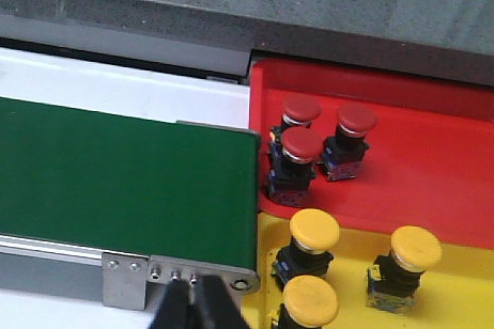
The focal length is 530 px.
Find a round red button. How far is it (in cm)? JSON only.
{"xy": [303, 144], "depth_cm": 45.9}
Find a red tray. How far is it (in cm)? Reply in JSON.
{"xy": [449, 167], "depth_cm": 57.1}
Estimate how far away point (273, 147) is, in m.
0.524
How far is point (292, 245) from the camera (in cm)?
40.7
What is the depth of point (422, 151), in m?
0.587
